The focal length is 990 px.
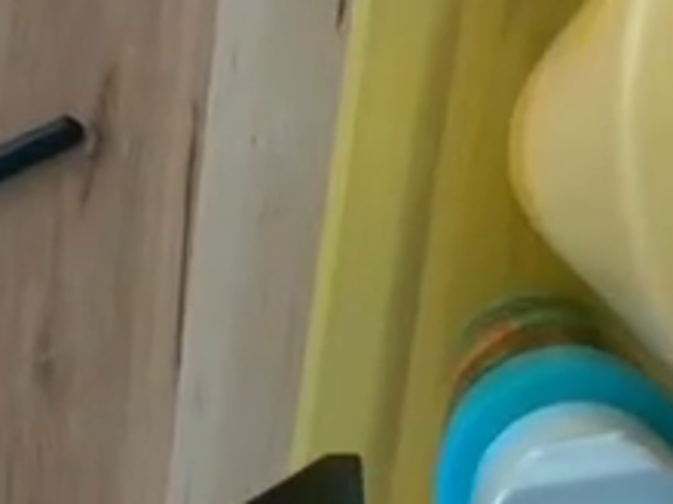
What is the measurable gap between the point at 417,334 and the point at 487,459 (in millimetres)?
90

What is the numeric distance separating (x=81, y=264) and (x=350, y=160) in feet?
0.182

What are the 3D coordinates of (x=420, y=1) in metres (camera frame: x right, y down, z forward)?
(0.016, -0.046, 0.189)

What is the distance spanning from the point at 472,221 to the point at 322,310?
0.034m

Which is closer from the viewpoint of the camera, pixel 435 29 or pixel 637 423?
pixel 637 423

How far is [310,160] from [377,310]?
31mm

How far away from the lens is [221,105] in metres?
0.195

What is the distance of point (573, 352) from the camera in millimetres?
116

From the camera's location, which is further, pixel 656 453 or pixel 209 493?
pixel 209 493

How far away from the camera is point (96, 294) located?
0.202 metres

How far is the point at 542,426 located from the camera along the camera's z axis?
0.099m

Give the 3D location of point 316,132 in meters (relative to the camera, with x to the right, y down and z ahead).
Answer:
(-0.003, -0.022, 0.193)

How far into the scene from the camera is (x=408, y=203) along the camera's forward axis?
0.630 ft

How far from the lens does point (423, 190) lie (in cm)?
19.1

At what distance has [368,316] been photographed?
19.5 cm

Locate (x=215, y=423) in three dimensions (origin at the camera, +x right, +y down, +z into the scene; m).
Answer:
(-0.023, 0.034, 0.201)

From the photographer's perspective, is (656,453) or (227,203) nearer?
(656,453)

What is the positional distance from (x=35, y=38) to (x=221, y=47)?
0.034 m

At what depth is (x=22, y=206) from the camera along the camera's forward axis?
20.2cm

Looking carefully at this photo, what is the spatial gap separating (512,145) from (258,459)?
0.263 feet

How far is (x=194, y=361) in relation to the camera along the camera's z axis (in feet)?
0.657
